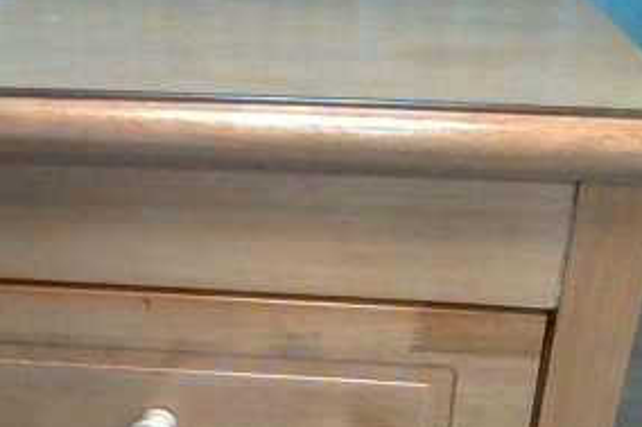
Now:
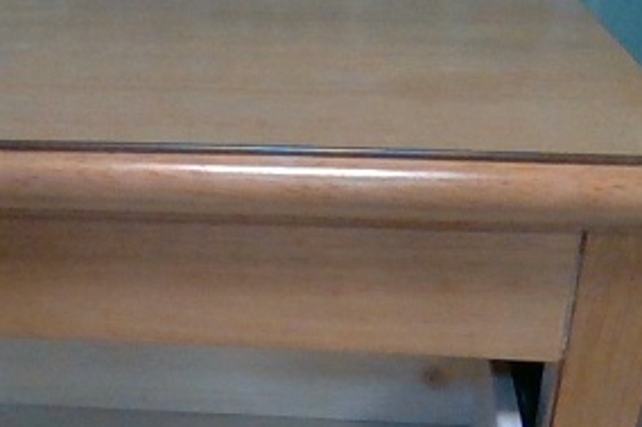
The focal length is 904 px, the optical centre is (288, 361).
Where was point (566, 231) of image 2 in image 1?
[560, 181]
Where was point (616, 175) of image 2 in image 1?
[607, 127]
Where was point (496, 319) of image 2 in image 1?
[494, 266]
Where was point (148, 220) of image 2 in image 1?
[172, 166]
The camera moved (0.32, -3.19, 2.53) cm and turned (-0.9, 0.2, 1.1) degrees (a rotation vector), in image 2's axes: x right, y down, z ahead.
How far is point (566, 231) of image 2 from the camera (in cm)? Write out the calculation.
Match in image 1: (560, 181)
Lens distortion: small
With the camera's turn undone = (560, 181) rotated by (0.9, -0.2, -1.1) degrees = (554, 161)
Parallax in y = 161 - 231 = -70 px
Pixels from centre = 161 - 361 = -200 px
Depth = (focal length * move down - pixels from centre * move ahead) / parallax = (904 * (-3.19) - (-200) * 2.53) / (-70) = (-2883.76 - (-506)) / (-70) = -2377.76 / (-70) = 34.0 cm
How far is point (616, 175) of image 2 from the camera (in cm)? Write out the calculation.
Match in image 1: (607, 127)
Lens distortion: small
With the camera's turn undone = (607, 127) rotated by (0.9, -0.2, -1.1) degrees = (600, 106)
Parallax in y = 106 - 175 = -69 px
Pixels from centre = 106 - 361 = -255 px
Depth = (focal length * move down - pixels from centre * move ahead) / parallax = (904 * (-3.19) - (-255) * 2.53) / (-69) = (-2883.76 - (-645.15)) / (-69) = -2238.61 / (-69) = 32.4 cm
